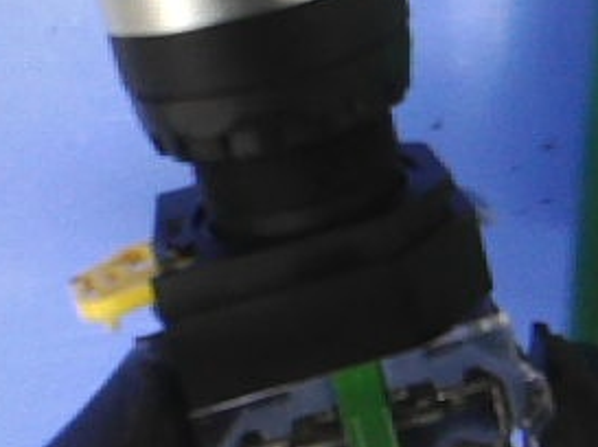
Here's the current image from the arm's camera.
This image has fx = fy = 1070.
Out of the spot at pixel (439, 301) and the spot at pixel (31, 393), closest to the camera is the spot at pixel (439, 301).
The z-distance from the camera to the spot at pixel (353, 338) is 11 centimeters.
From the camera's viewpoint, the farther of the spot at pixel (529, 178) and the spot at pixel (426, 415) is the spot at pixel (529, 178).
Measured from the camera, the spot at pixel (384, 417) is 11 centimeters away.
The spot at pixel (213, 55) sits 10 centimeters from the camera.
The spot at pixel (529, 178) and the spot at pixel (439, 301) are 11 centimeters apart.
